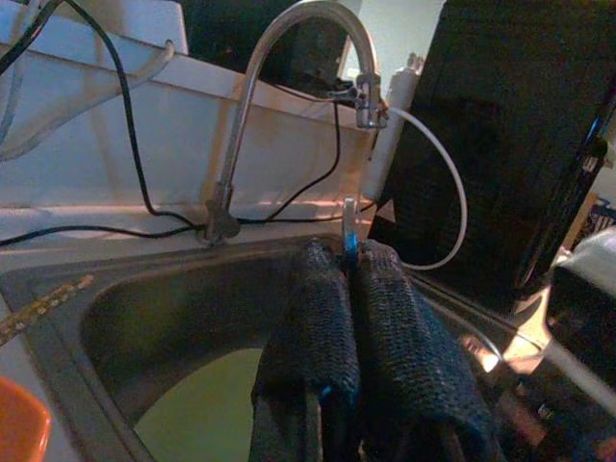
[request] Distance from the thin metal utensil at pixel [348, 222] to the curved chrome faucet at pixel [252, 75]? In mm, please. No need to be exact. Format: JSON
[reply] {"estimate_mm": 439}
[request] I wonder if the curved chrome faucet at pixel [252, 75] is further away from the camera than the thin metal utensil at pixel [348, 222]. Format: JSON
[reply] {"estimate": true}
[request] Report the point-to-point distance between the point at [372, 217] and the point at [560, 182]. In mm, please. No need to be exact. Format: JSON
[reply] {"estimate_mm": 315}
